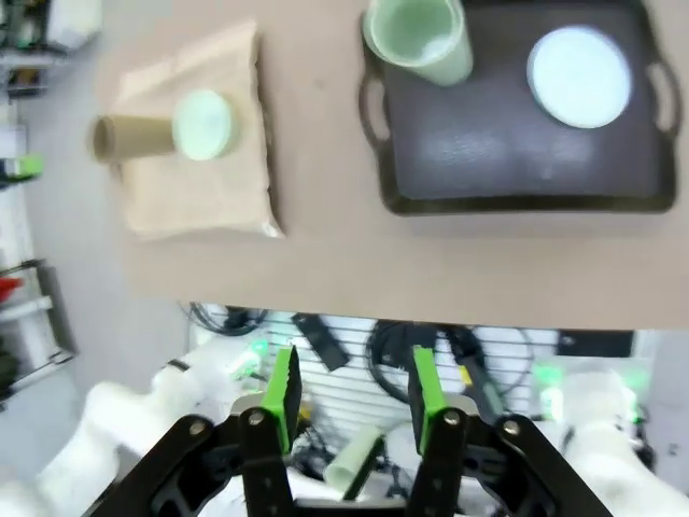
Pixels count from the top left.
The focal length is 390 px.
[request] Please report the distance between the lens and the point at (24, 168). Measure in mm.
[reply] 2402 mm
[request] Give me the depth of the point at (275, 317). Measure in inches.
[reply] 34.0 in
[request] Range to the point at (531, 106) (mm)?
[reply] 417 mm
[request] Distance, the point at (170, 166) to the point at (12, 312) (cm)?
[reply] 350.7 cm
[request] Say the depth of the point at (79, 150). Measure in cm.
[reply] 210.4 cm
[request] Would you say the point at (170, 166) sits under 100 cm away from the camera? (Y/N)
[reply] Y
